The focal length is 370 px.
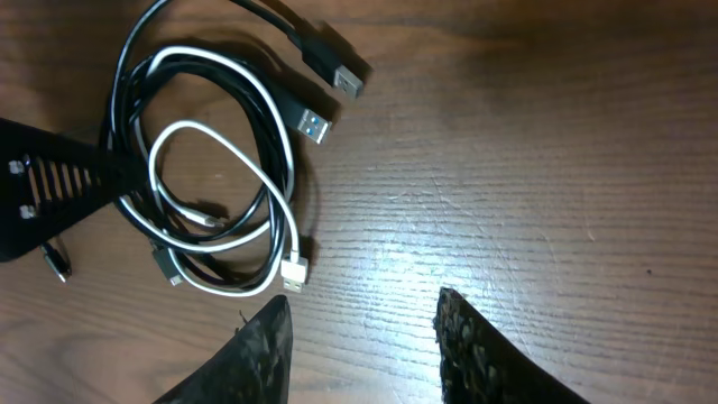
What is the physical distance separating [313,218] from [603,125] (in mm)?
140

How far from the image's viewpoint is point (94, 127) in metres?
0.239

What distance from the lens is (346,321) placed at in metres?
0.210

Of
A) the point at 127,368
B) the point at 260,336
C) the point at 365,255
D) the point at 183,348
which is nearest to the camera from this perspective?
the point at 260,336

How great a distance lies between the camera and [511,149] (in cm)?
15.9

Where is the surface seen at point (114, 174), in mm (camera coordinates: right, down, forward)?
(-139, -15, 209)

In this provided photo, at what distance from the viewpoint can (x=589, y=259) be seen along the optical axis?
15.9 cm

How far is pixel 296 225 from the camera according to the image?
19.5 cm

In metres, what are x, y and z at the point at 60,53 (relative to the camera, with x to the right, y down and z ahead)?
(-0.191, -0.095, 0.233)

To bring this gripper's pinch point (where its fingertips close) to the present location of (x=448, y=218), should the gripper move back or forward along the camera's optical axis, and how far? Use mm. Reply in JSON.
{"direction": "forward", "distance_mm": 81}

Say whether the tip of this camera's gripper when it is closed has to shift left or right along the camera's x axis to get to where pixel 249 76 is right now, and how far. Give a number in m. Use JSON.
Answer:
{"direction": "left", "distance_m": 0.052}

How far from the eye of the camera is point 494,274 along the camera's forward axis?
175 mm

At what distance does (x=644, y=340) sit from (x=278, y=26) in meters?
0.222

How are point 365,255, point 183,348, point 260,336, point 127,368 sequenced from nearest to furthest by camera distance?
point 260,336 → point 365,255 → point 183,348 → point 127,368

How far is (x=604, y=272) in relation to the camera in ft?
0.519

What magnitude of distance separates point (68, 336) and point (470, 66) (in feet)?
1.241

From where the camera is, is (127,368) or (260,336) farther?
(127,368)

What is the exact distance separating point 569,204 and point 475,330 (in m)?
0.106

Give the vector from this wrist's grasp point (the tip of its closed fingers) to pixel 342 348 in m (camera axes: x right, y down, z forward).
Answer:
(-0.007, 0.053, 0.121)

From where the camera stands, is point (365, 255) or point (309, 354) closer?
point (365, 255)

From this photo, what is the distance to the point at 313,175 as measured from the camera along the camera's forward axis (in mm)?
194

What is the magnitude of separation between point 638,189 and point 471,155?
6.7 cm

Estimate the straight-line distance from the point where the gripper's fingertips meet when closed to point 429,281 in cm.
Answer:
10.0

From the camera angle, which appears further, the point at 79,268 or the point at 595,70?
the point at 79,268

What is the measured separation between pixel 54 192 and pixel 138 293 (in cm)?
11.7

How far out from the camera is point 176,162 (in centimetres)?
22.3

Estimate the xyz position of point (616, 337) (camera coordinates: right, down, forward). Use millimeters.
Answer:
(118, 62, 163)
